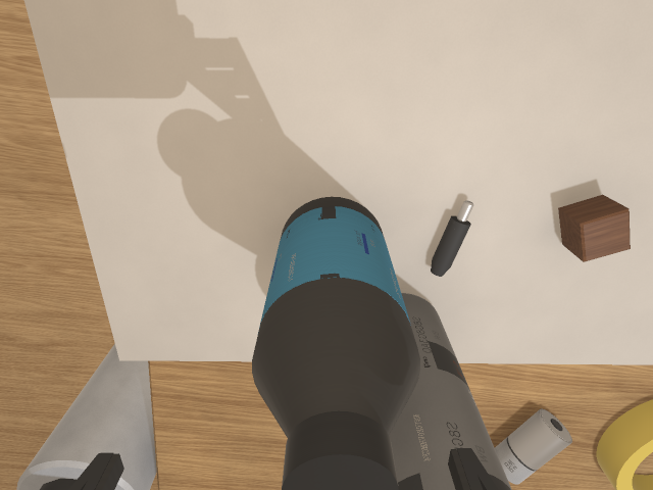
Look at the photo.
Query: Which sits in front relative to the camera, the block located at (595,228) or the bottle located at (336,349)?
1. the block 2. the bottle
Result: 2
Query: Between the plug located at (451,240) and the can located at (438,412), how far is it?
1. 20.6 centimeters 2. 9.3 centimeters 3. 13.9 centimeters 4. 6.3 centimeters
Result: 2
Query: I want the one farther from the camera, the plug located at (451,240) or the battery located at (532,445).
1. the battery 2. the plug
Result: 1
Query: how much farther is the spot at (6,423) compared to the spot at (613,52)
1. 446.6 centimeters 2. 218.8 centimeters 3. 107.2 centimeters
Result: 3
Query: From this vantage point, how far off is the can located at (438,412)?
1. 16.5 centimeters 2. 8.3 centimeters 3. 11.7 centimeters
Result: 1
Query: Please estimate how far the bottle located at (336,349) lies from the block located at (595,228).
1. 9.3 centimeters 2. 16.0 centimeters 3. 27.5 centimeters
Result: 2
